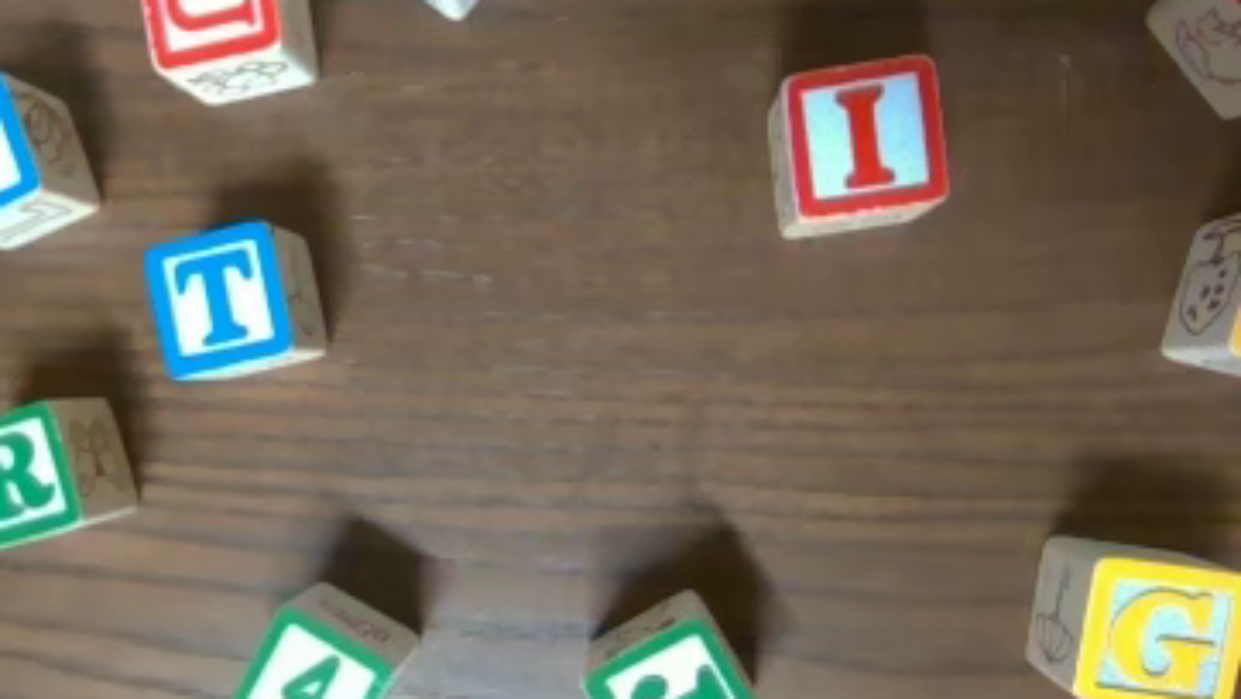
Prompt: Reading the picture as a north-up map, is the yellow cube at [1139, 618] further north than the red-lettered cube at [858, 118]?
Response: no

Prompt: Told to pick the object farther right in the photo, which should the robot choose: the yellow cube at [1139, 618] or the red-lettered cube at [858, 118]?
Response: the yellow cube

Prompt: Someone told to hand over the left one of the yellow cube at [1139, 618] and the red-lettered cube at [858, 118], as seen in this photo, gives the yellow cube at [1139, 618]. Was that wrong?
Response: yes

